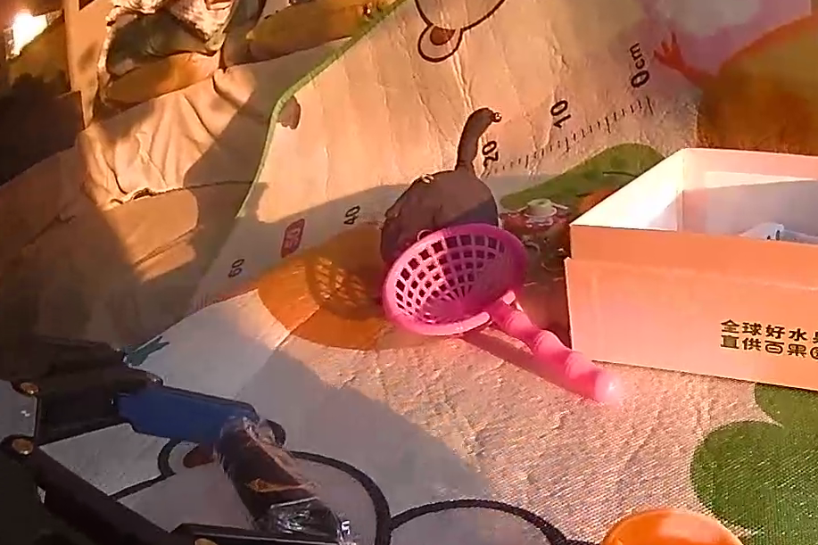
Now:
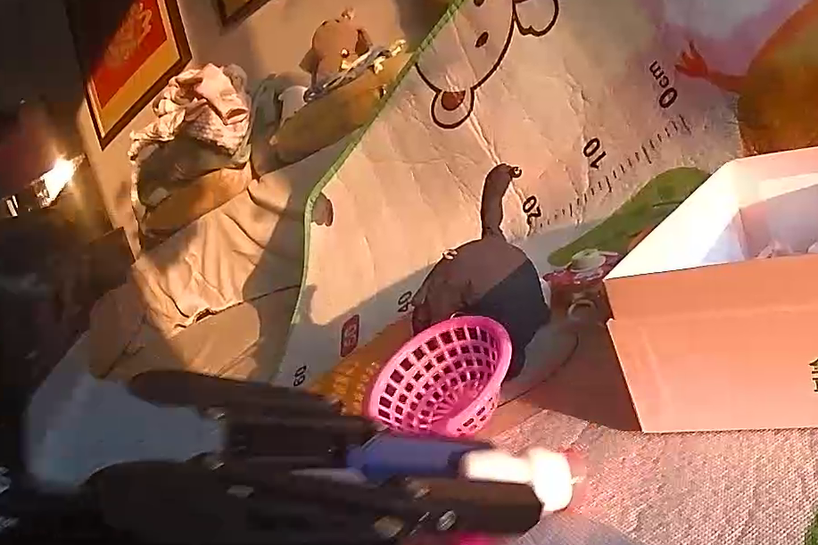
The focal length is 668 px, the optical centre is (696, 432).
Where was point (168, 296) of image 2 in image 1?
[110, 169]
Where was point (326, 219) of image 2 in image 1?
[291, 123]
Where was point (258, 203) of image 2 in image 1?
[220, 93]
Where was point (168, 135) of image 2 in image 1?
[149, 8]
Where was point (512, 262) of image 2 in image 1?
[478, 197]
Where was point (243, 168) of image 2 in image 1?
[213, 55]
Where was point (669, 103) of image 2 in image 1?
[640, 83]
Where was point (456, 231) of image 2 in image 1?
[415, 159]
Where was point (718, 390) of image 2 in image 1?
[643, 331]
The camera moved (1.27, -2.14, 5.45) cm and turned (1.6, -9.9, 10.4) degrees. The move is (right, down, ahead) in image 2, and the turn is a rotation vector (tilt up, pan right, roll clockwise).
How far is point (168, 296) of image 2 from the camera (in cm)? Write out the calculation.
In image 1: (110, 169)
Lens distortion: too large to triangulate
Depth by eye ≈ 155.8 cm
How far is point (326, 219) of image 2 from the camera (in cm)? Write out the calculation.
In image 1: (291, 123)
Lens distortion: too large to triangulate
Depth by eye ≈ 79.9 cm
